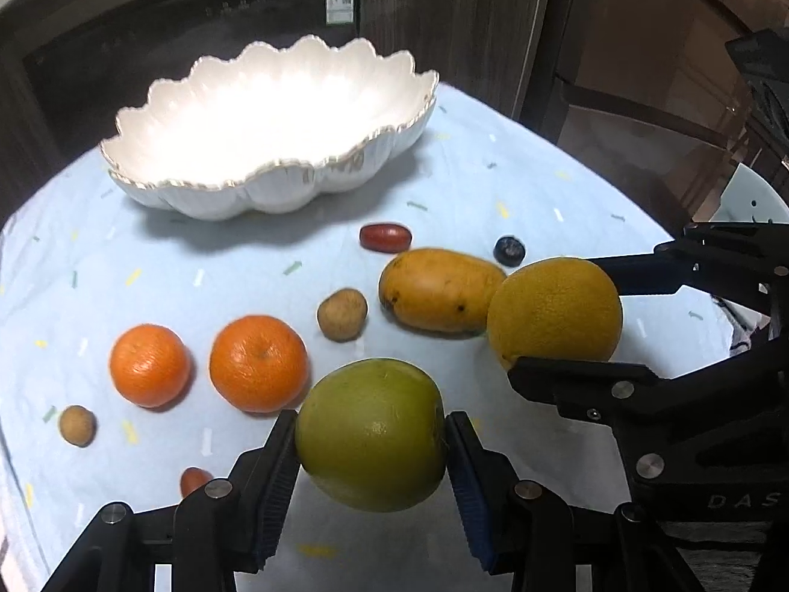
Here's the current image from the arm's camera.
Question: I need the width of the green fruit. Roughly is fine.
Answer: About 41 millimeters

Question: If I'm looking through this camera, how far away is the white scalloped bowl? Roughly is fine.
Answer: About 313 millimeters

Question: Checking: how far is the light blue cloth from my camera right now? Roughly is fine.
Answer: About 227 millimeters

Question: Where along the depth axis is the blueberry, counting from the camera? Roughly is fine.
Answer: About 226 millimeters

